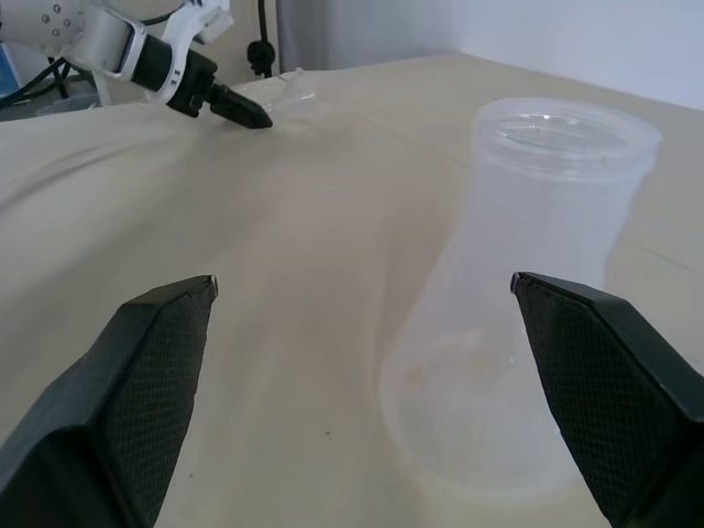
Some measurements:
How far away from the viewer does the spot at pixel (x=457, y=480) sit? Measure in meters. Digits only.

0.160

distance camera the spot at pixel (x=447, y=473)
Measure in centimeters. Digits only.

16.2

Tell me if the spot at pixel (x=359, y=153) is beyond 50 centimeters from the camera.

no

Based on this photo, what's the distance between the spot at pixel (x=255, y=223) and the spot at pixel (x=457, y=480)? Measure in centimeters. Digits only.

21.6

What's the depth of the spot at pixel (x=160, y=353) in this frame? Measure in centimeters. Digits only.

6.9

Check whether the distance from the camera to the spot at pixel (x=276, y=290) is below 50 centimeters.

yes

